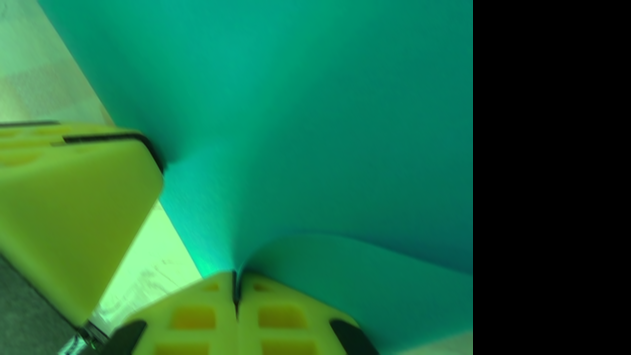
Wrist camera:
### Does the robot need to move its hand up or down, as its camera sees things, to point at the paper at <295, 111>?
Up.

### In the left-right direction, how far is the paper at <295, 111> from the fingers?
Right by 1.0 centimeters.

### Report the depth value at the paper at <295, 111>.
5.1 centimeters.

